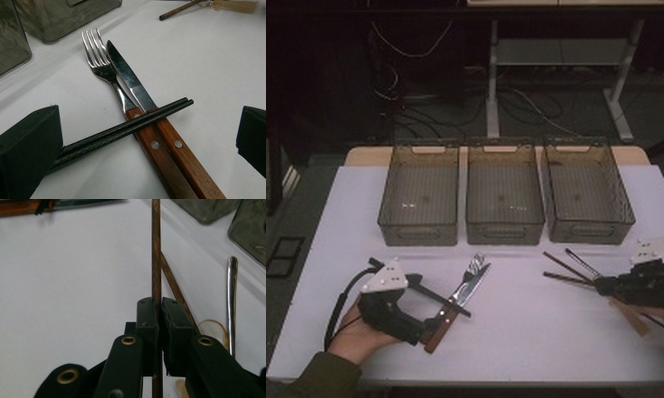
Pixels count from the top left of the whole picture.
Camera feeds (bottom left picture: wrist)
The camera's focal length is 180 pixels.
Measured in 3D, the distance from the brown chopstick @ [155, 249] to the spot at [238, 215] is 11 cm.
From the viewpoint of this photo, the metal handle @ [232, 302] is 16 cm away.
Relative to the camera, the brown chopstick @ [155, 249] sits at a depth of 12 cm.
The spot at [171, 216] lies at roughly 22 cm from the camera.
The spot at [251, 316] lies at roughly 15 cm from the camera.
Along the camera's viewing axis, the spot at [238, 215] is 17 cm out.
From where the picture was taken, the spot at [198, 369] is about 6 cm away.
